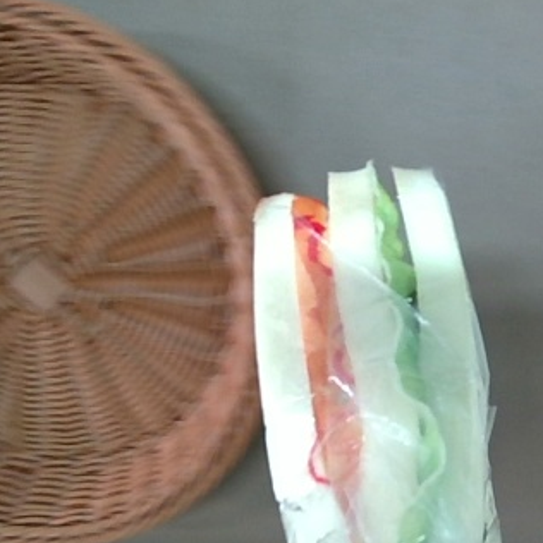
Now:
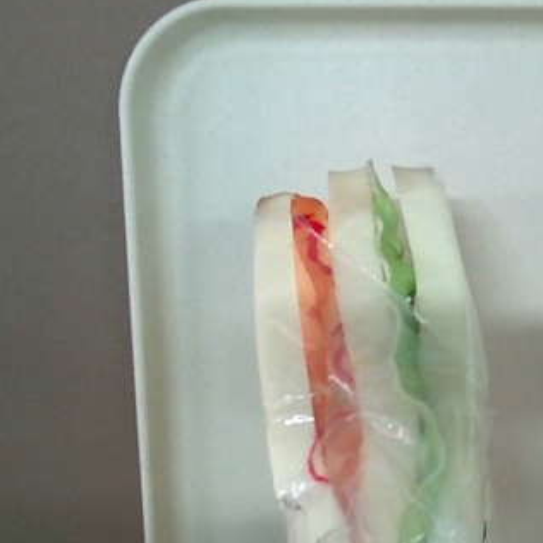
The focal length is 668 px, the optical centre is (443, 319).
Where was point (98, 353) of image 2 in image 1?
out of view
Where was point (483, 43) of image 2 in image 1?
out of view
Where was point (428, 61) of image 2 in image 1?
out of view
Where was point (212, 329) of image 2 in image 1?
out of view
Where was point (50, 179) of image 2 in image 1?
out of view
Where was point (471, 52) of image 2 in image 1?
out of view
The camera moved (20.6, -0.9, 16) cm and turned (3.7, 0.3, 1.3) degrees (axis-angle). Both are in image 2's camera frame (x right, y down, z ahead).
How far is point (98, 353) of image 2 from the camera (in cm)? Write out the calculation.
Match in image 1: out of view, so can't triangulate
Depth by eye ≈ 22.5 cm
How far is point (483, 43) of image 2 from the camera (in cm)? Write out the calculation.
Match in image 1: out of view, so can't triangulate
Depth by eye ≈ 20.4 cm
